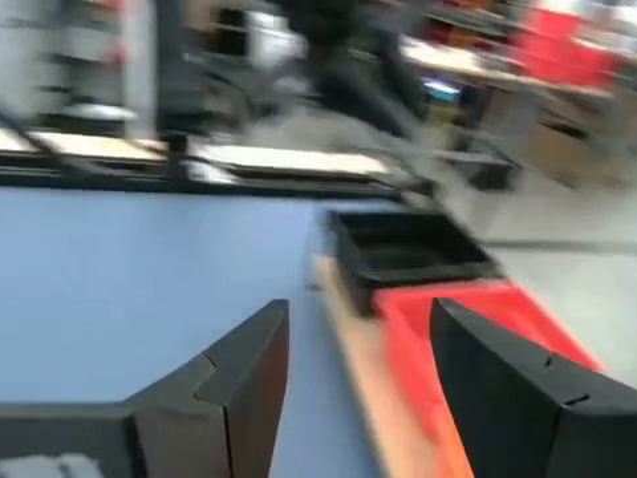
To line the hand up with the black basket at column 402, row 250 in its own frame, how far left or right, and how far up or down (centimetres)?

Shift 9.1 cm to the right and 13.4 cm down.

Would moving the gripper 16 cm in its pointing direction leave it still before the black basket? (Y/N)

Y

